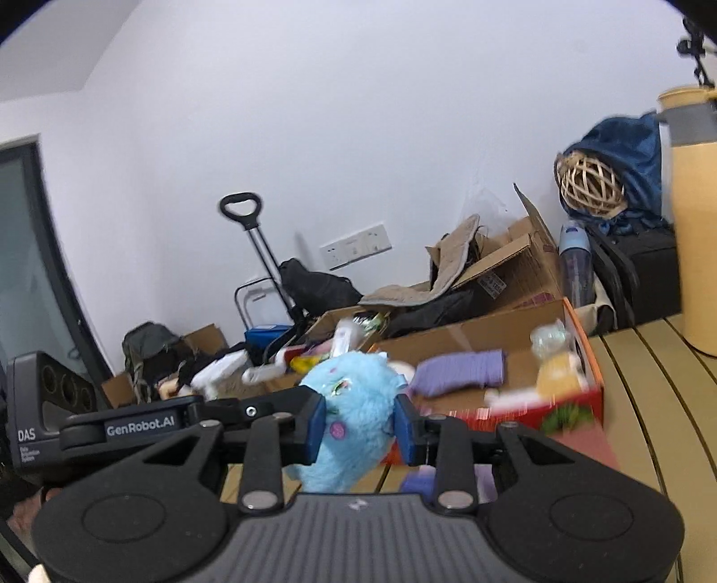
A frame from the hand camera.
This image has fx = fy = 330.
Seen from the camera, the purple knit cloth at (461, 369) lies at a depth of 45.0 centimeters.
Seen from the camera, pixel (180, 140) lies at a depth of 119.7 centimeters.
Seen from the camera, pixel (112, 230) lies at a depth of 159.1 centimeters.
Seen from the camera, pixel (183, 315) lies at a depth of 161.6 centimeters.
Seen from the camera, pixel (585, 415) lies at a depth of 24.6 centimeters.
